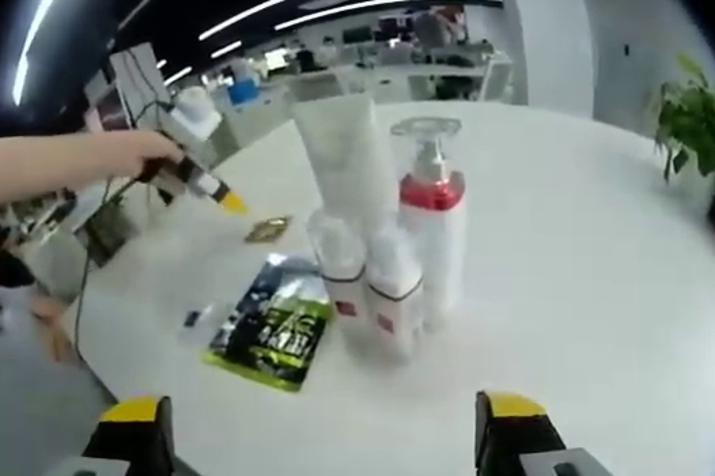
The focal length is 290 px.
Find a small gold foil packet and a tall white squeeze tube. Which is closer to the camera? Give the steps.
Small gold foil packet: at (268, 229), depth ≈ 43.3 cm
Tall white squeeze tube: at (348, 155), depth ≈ 18.1 cm
Compare the depths: 18.1 < 43.3
Answer: tall white squeeze tube
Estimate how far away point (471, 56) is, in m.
2.252
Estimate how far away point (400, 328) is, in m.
0.187
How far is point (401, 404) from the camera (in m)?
0.196
